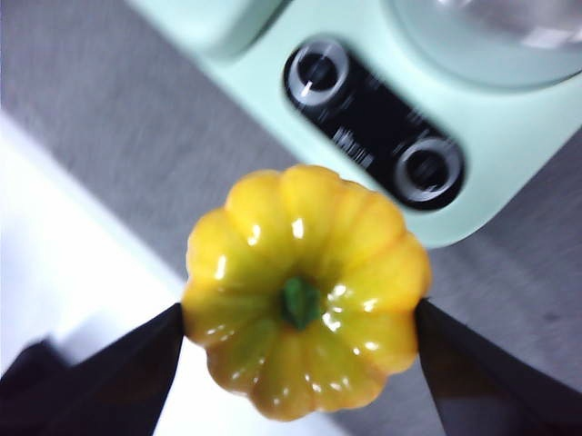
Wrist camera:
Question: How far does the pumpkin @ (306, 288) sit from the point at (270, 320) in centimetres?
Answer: 1.3cm

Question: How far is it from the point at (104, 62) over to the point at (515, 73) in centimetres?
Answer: 30.9cm

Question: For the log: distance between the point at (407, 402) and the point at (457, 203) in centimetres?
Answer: 16.5cm

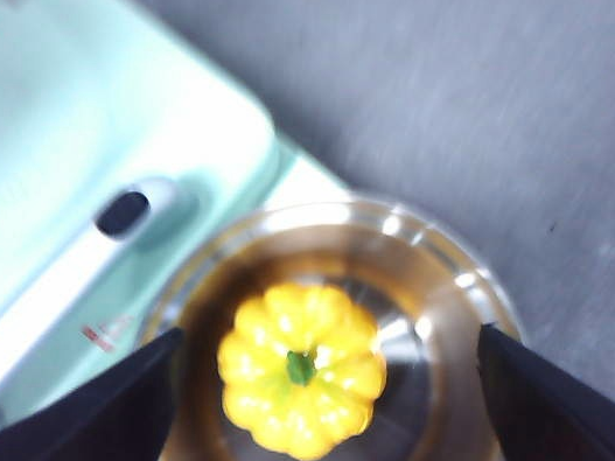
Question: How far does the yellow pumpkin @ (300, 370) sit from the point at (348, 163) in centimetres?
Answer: 17.5cm

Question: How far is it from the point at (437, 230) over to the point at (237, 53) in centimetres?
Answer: 24.1cm

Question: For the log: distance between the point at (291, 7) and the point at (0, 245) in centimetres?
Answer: 25.6cm

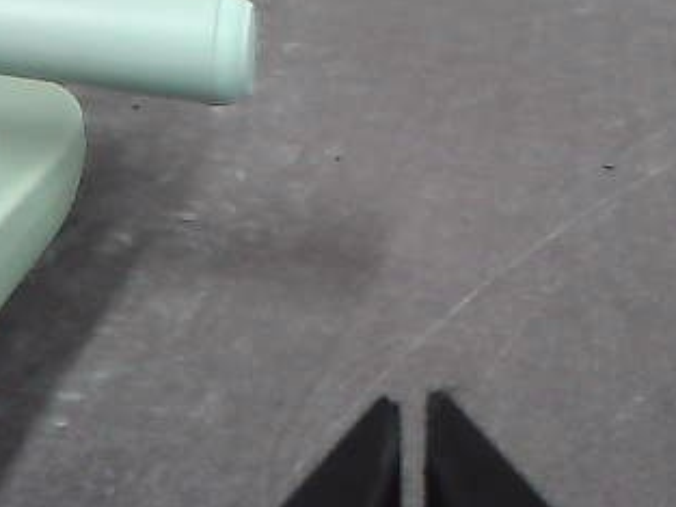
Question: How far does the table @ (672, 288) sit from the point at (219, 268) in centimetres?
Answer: 17.4cm

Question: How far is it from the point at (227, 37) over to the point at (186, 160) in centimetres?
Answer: 18.0cm

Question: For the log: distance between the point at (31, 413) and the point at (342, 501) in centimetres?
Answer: 22.6cm

